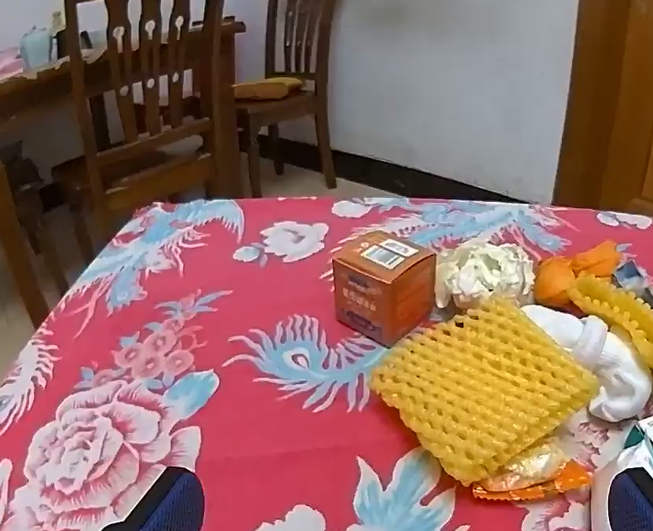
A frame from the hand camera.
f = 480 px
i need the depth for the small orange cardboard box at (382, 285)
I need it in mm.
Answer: 261
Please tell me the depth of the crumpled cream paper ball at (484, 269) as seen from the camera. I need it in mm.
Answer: 280
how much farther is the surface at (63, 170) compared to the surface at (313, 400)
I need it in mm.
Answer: 956
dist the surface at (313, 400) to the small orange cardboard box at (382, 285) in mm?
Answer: 72
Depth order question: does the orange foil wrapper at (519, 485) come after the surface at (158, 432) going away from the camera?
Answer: No
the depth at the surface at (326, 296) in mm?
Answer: 337
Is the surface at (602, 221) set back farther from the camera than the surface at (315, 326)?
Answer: Yes
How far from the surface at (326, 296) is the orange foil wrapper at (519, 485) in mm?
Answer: 192
